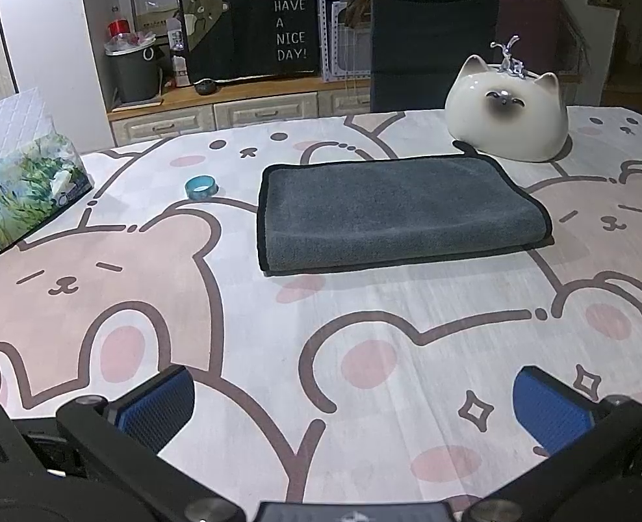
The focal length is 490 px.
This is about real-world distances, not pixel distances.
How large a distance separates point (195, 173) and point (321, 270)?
24.8cm

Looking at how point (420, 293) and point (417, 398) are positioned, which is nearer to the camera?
point (417, 398)

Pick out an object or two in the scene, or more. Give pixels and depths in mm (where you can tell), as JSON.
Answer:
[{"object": "dark chair", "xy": [431, 43], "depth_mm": 1214}, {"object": "tissue pack", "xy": [18, 180], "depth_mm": 509}, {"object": "small teal ring", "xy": [200, 188]}, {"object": "bear-print tablecloth", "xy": [108, 302], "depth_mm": 436}, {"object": "white ceramic cat", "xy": [507, 117], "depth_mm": 566}, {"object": "dark grey towel", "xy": [394, 212], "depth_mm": 498}]

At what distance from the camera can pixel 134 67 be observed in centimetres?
196.2

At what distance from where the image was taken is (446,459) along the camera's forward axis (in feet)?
1.01

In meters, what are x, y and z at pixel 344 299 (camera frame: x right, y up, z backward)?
(0.020, -0.034, -0.428)

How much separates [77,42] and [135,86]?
1.183 feet

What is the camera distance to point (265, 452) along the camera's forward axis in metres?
0.32

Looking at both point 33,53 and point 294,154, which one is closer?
point 294,154

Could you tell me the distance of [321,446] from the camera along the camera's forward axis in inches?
12.66

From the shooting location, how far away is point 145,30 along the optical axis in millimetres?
2079

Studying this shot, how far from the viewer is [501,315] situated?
40.3 centimetres

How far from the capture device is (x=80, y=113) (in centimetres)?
198.3

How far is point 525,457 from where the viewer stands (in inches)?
11.88

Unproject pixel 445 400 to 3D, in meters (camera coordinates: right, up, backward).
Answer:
(0.092, -0.104, -0.344)

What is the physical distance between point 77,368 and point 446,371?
1.018ft

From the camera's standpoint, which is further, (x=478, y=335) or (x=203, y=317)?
(x=203, y=317)

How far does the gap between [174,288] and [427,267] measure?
241 millimetres
